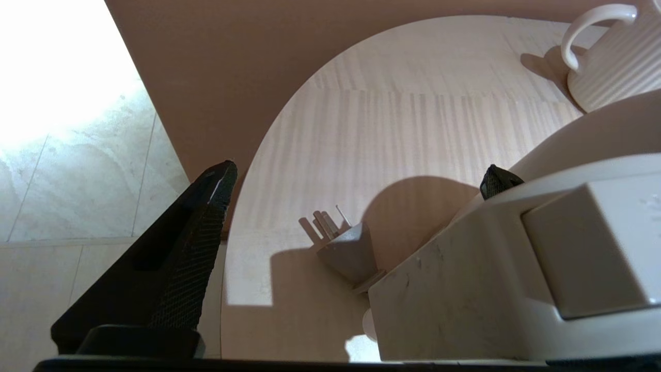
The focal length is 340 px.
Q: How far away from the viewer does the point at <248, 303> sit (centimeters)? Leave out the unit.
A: 20.4
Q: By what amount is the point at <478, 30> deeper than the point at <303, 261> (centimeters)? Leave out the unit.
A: 16.7
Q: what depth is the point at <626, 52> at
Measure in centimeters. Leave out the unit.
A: 31.1
